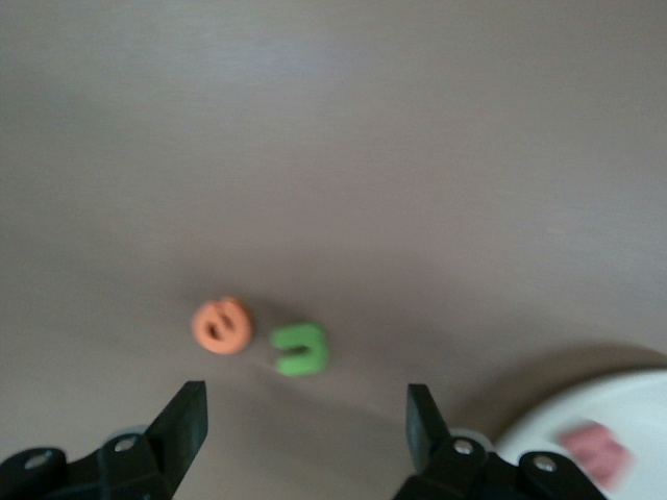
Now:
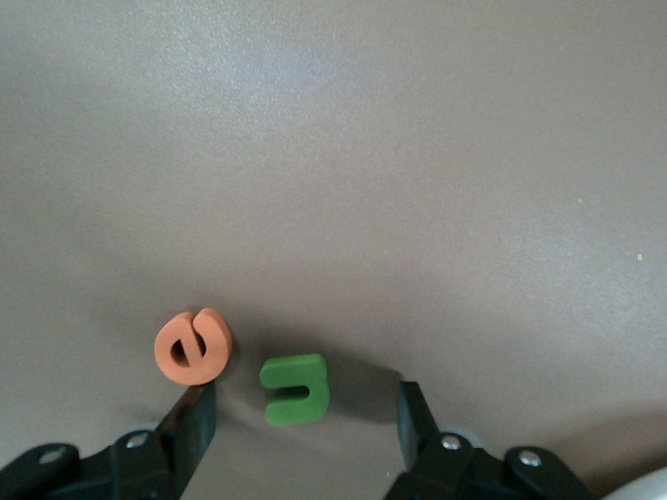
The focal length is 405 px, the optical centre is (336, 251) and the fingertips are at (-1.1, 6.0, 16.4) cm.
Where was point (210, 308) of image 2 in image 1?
[233, 296]
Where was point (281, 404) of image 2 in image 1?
[291, 360]
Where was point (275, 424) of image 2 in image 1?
[288, 374]
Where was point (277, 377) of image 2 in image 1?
[286, 341]
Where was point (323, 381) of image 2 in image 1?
[324, 344]
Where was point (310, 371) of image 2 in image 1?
[311, 335]
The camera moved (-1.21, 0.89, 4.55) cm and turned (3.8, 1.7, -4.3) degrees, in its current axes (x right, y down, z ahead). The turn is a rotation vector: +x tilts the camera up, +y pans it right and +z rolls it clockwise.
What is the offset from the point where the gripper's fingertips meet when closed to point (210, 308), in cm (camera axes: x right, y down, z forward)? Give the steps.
Match in image 1: (233, 296)
Lens distortion: small
Without the rotation = (233, 296) rotated by (-3.8, -1.7, 4.3) degrees = (215, 315)
Shift in y = 315 - 308 = 7 px, too small to triangulate
Depth: about 14.8 cm
Right of the camera = (x - centre x) * depth / focal length = (210 - 336) * 14.8 / 405 = -4.6 cm
Down from the camera = (y - centre y) * depth / focal length = (308 - 251) * 14.8 / 405 = 2.1 cm
Offset = (right, down, depth) - fingertips = (-4.6, 2.1, 14.8) - (-1.1, 6.0, 16.4) = (-3.5, -3.9, -1.6) cm
Is that point where the fingertips would close? no
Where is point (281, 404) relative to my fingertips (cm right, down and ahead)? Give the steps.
Match in image 1: (291, 360)
Lens distortion: small
Without the rotation = (291, 360) rotated by (-3.8, -1.7, 4.3) degrees = (268, 386)
Shift in y = 386 - 404 = -18 px
Pixels from centre = 386 - 251 = 135 px
Depth = (focal length * move down - pixels from centre * move ahead) / shift = (405 * 0.89 - 135 * 4.55) / (-18) = (360.45 - 614.25) / (-18) = -253.8 / (-18) = 14.1 cm
Right of the camera = (x - centre x) * depth / focal length = (281 - 336) * 14.1 / 405 = -1.9 cm
Down from the camera = (y - centre y) * depth / focal length = (404 - 251) * 14.1 / 405 = 5.3 cm
Offset = (right, down, depth) - fingertips = (-1.9, 5.3, 14.1) - (-1.1, 6.0, 16.4) = (-0.8, -0.7, -2.3) cm
Is that point where the fingertips would close? yes
